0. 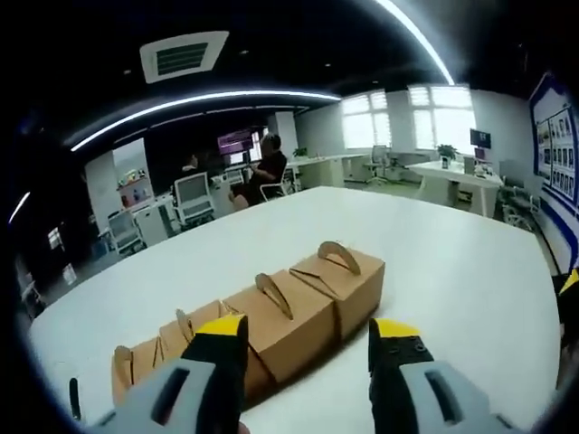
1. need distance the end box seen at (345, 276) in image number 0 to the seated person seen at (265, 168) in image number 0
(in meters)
Approx. 2.22 m.
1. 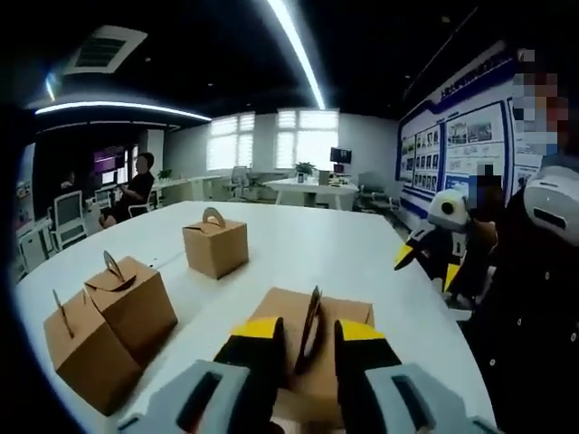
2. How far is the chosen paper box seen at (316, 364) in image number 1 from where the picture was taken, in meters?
Approx. 0.10 m.
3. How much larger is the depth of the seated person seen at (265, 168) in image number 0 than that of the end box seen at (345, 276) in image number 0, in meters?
Approx. 1.99 m.
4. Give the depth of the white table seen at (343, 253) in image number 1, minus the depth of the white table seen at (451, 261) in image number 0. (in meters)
0.13 m.
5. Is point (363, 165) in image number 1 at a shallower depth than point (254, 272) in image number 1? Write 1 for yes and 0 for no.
0
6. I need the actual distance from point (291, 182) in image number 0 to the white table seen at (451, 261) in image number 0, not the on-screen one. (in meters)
Approx. 4.11 m.
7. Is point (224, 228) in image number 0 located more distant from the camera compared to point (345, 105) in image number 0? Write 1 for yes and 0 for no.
0
